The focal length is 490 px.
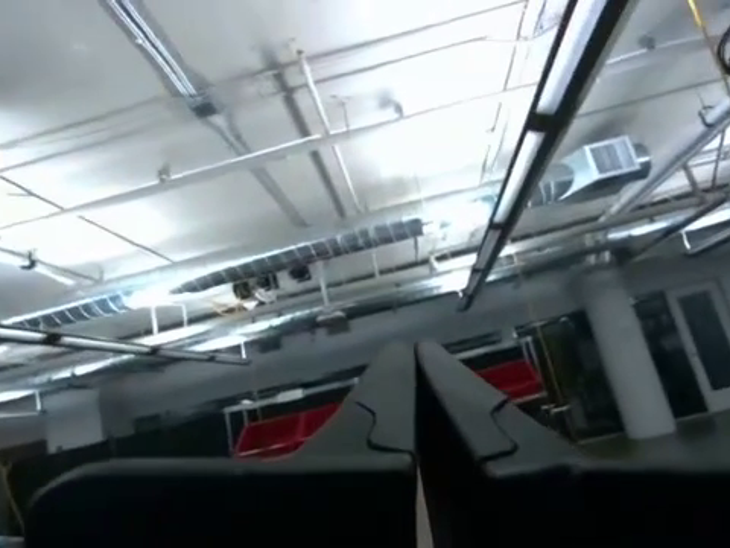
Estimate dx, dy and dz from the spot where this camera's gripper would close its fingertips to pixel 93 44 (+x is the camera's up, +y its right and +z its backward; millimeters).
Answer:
(867, -1016, -1738)

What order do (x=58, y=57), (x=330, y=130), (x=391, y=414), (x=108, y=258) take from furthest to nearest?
(x=108, y=258)
(x=330, y=130)
(x=58, y=57)
(x=391, y=414)

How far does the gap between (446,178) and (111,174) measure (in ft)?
6.28

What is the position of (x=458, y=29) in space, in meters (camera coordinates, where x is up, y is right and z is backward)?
(1.016, 0.391, -2.035)

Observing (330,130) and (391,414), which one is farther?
(330,130)

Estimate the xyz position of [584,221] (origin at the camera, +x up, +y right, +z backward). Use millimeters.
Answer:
(412, 1728, -3802)

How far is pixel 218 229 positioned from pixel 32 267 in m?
1.18

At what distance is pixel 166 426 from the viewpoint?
13.583 ft

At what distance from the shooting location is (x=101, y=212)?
284.9cm

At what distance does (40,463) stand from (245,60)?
146.71 inches

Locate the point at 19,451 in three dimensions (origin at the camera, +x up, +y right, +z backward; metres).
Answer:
(-1.417, -2.762, -3.978)

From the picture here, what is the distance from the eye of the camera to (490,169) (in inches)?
122.38

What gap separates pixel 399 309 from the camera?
4349 mm

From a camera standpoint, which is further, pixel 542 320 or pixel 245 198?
pixel 542 320

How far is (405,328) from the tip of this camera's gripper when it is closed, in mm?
4230

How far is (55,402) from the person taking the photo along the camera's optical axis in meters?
4.19

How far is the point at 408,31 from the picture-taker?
78.92 inches

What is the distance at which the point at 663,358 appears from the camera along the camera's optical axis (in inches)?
157.72

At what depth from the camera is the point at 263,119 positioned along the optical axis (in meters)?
2.36

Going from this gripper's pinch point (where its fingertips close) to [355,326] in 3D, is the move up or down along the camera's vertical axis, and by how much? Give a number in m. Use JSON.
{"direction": "down", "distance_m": 0.440}

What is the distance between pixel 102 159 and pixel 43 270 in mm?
1273

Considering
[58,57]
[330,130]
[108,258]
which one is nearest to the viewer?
[58,57]

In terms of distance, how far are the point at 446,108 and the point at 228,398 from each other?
301.2 centimetres

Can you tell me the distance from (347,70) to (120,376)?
136.64 inches

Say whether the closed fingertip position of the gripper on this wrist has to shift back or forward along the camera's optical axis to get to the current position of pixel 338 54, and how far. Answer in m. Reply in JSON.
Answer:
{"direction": "forward", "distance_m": 1.948}

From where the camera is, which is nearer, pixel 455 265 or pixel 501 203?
pixel 501 203

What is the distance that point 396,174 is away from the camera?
3.01 m
